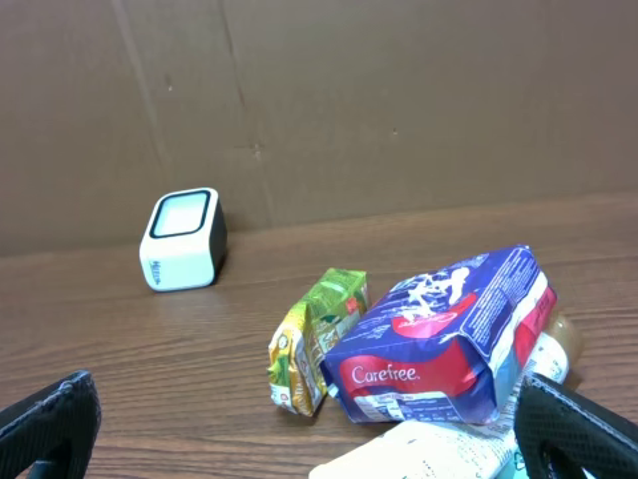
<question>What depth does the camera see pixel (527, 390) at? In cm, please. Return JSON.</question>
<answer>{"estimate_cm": 9.1}</answer>
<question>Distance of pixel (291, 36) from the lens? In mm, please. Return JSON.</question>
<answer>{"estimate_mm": 535}</answer>
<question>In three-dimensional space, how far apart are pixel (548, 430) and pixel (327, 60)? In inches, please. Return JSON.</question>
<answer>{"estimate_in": 20.8}</answer>
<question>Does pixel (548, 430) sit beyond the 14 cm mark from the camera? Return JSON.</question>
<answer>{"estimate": false}</answer>
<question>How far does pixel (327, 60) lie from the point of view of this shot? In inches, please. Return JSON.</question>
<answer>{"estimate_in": 21.3}</answer>
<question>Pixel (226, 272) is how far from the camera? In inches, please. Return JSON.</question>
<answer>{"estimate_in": 21.6}</answer>
